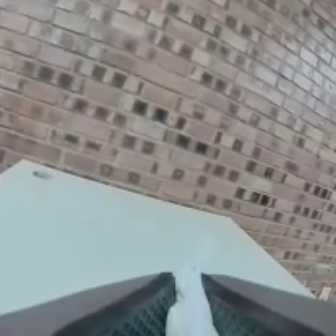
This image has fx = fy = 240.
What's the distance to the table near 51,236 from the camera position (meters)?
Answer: 0.433 m, roughly.
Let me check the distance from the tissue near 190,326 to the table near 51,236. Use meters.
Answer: My estimate is 0.410 m.
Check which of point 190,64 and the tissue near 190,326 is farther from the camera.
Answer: Point 190,64 is the farther one.
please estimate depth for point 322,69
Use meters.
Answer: Somewhere near 0.953 m.
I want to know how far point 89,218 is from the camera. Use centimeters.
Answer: It's 56.3 cm away.
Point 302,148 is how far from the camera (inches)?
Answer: Roughly 40.2 in from the viewpoint.
